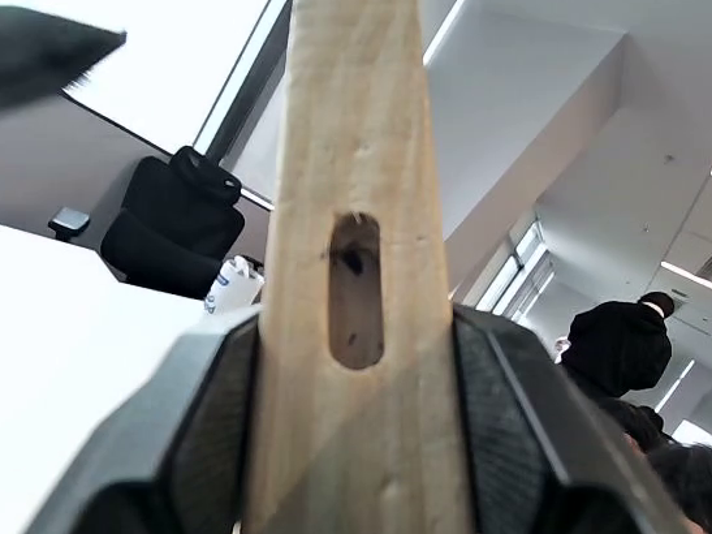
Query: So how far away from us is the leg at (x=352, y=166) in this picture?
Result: ~0.094 m
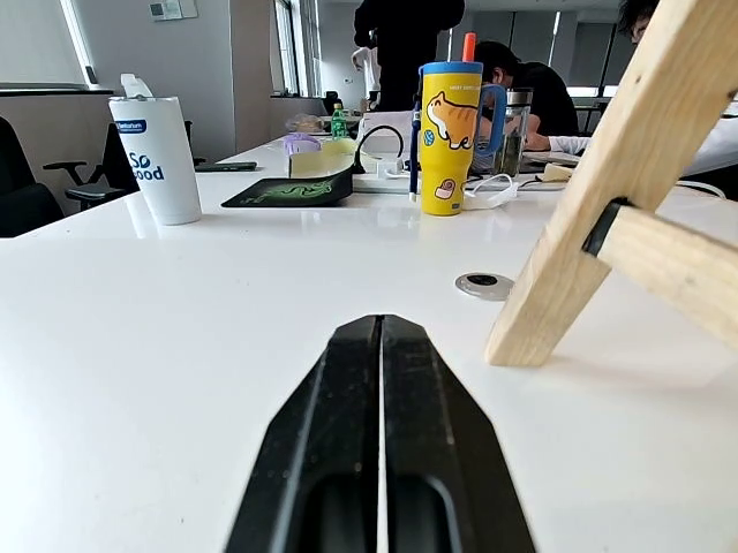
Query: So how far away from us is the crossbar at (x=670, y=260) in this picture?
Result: ~0.122 m
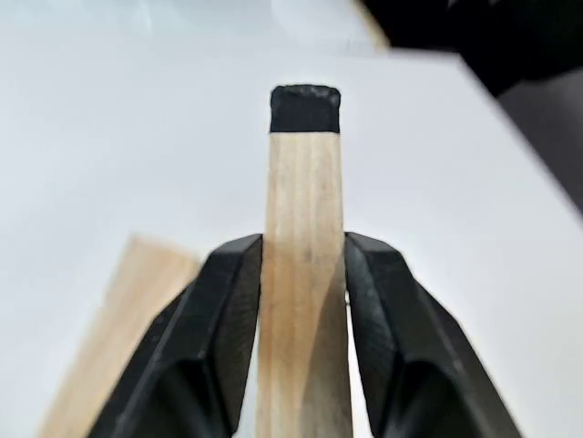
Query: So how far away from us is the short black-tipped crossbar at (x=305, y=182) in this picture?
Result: ~0.104 m
